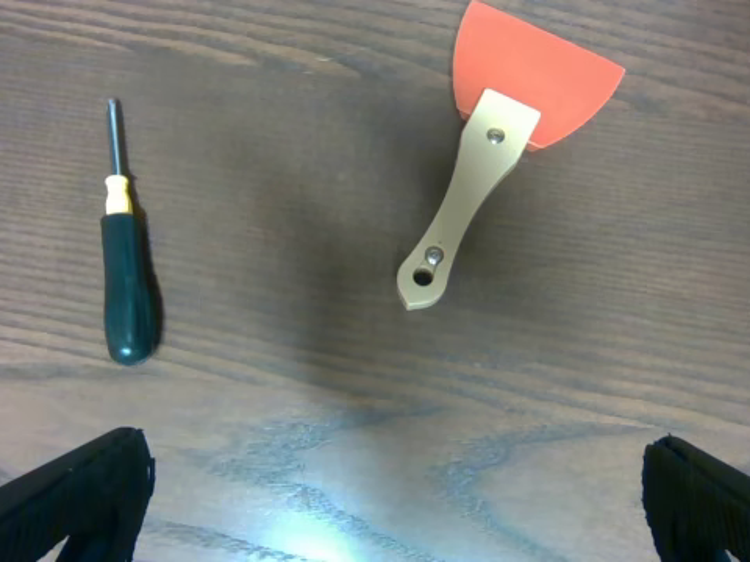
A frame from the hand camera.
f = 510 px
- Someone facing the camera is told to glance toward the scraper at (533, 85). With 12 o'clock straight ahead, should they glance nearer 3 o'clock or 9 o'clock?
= 9 o'clock
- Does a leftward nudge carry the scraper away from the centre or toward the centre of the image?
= toward the centre
